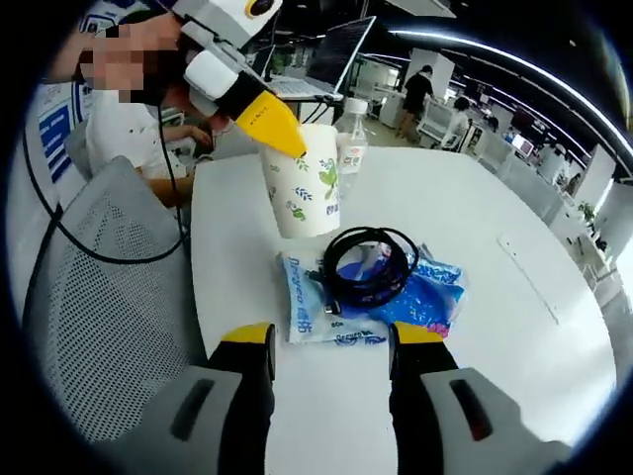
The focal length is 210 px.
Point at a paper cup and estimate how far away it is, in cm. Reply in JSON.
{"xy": [302, 185], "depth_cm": 14.4}
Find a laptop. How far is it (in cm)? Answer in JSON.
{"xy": [332, 59], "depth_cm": 43.1}
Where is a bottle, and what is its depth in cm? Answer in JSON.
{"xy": [352, 142], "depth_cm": 28.4}
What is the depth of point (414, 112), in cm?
279.6
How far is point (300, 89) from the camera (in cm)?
46.4
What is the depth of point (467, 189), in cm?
53.6
